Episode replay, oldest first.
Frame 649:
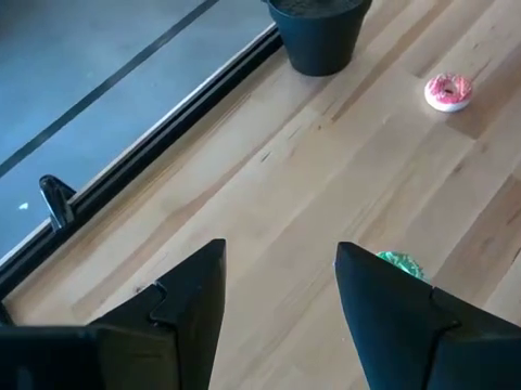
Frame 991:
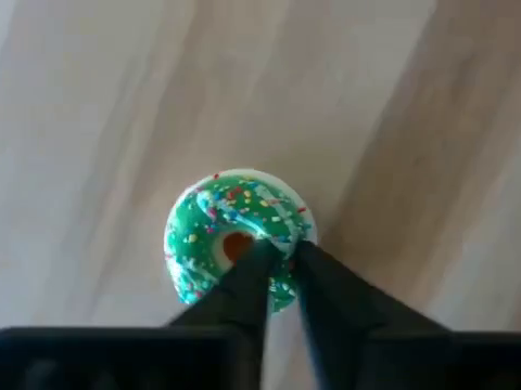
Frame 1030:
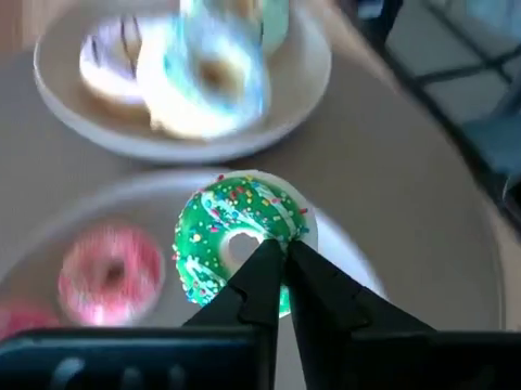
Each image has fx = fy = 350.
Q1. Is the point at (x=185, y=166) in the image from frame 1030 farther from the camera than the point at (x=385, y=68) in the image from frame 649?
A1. no

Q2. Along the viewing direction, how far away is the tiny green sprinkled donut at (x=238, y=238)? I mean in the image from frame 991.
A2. 11.4 cm

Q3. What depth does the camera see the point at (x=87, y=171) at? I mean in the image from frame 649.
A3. 169.5 cm

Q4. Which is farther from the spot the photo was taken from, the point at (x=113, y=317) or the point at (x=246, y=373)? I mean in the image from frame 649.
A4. the point at (x=246, y=373)

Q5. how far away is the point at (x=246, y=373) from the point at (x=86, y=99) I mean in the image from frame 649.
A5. 200.2 cm

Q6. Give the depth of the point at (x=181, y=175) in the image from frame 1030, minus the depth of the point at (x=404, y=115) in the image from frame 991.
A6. 8.3 cm

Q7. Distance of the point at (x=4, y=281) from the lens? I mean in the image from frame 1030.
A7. 17.9 cm

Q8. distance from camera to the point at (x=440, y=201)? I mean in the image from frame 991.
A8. 12.6 cm

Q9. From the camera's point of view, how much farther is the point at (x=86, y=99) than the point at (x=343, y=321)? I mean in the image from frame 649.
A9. 160.8 cm

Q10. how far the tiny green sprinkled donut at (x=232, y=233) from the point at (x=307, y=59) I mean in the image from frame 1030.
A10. 19.2 cm

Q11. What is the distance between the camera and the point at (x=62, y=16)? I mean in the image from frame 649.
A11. 236.7 cm

